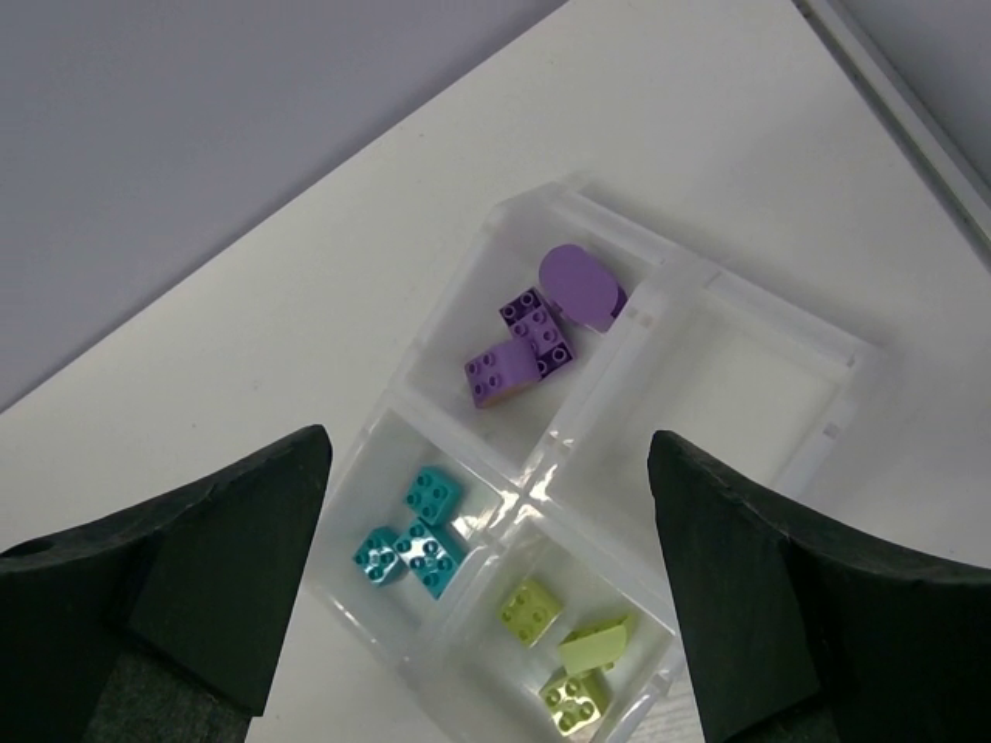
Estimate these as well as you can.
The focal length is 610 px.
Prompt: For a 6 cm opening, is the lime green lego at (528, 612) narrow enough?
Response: Yes

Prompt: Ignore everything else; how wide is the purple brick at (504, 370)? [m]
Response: Around 0.034 m

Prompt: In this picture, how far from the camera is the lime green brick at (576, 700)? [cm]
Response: Around 38.5 cm

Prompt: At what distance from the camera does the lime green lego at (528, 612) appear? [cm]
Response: Around 40.6 cm

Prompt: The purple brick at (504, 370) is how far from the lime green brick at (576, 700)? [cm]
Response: Around 21.8 cm

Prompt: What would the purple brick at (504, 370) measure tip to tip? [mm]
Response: Around 51 mm

